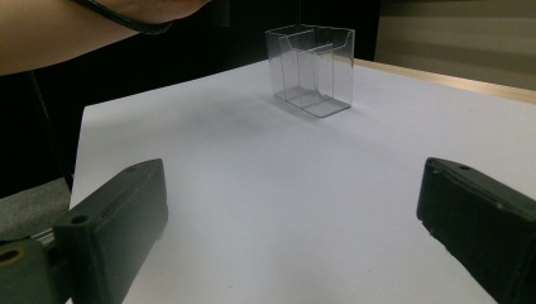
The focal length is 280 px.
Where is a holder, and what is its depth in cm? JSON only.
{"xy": [312, 60], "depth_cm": 32.5}
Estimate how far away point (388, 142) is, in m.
0.293
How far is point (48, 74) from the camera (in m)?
1.015
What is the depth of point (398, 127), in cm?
31.6
